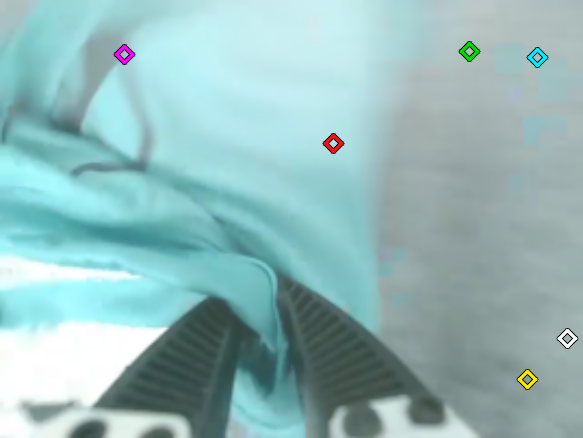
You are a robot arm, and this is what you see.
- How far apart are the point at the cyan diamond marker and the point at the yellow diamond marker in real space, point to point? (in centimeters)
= 17.7
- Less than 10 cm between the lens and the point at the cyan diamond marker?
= No.
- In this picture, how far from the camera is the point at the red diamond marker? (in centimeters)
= 20.0
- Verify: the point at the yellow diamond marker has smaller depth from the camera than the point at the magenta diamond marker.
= No.
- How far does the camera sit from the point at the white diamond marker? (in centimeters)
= 23.4
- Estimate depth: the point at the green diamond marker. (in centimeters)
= 21.4
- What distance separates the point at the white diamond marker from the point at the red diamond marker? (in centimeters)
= 17.4
